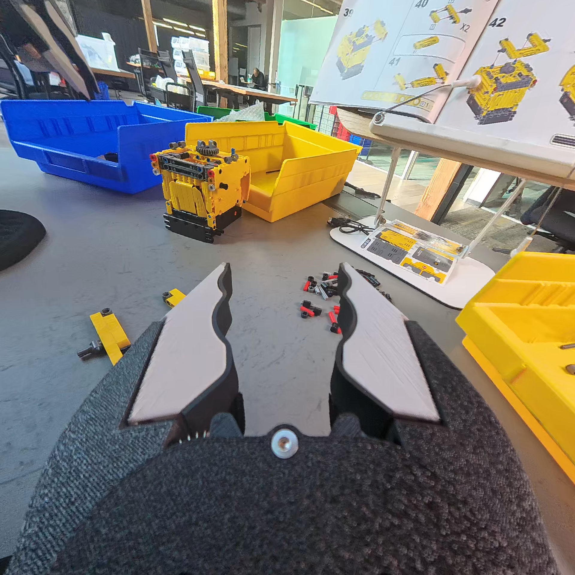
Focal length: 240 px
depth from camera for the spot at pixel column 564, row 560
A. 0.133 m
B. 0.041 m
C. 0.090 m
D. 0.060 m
A. 0.133 m
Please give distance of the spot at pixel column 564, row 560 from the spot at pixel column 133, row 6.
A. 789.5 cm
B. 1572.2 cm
A. 789.5 cm
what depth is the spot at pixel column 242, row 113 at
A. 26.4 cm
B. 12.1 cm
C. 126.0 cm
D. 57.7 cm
D. 57.7 cm
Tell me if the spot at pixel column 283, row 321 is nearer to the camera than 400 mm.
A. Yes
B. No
A. Yes
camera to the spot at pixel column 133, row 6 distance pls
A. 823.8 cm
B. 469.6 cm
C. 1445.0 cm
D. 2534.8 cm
B. 469.6 cm
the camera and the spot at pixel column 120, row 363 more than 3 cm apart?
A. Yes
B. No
A. Yes
